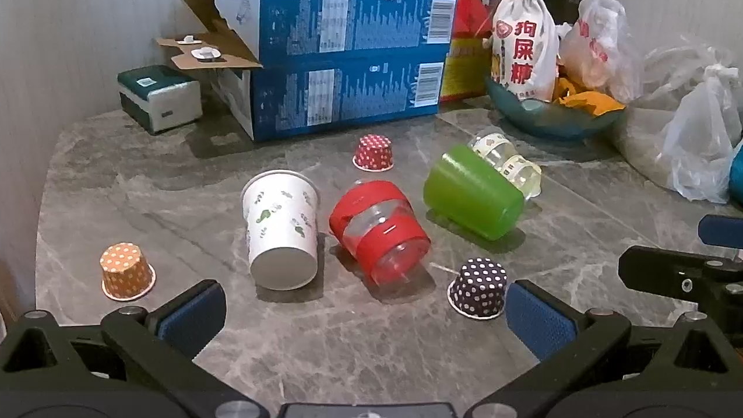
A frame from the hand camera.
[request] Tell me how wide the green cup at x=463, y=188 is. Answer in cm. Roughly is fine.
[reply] 6 centimeters
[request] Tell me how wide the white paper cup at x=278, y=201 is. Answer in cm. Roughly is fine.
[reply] 6 centimeters
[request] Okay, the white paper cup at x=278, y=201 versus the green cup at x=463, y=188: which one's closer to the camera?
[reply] the white paper cup
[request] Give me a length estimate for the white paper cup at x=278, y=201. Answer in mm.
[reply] 101 millimeters
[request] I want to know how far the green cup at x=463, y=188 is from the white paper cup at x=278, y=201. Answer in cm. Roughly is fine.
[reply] 17 centimeters
